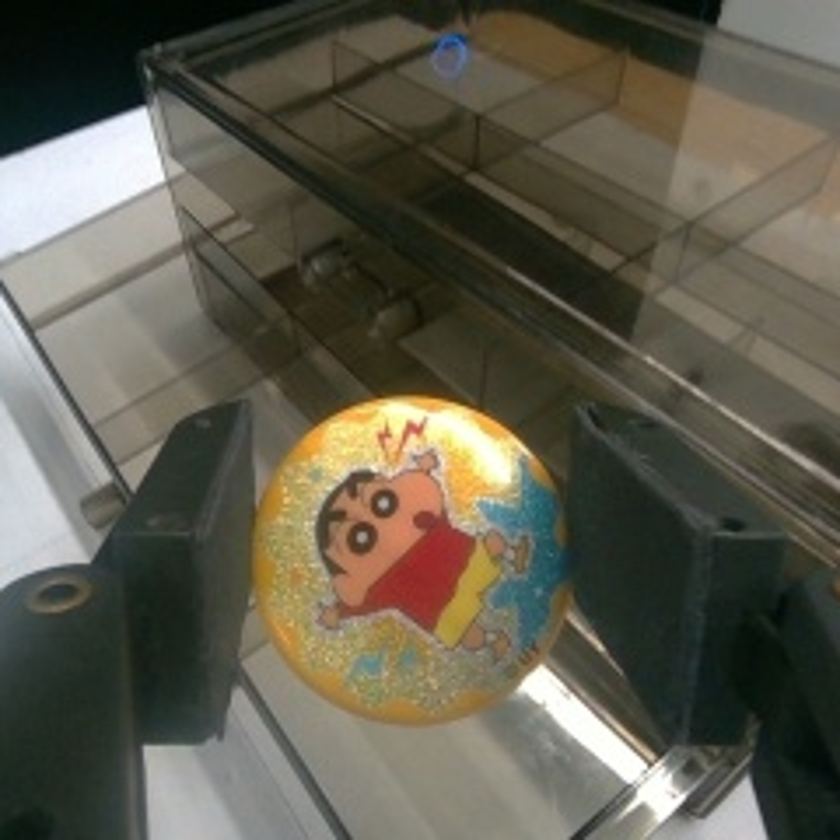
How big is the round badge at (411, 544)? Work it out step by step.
Real size ≈ 3.6 cm
Edge pixels: (411, 400), (411, 722)
Apparent size = 722 − 400 = 322 px
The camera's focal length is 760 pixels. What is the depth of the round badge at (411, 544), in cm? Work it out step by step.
Depth = focal length × real size ÷ apparent size = 760 × 3.6 ÷ 322 = 8.5 cm
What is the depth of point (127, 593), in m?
0.07
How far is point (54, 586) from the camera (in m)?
0.07
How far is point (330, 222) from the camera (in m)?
0.18
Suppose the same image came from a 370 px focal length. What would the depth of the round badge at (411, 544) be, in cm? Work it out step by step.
Depth = focal length × real size ÷ apparent size = 370 × 3.6 ÷ 322 = 4.1 cm
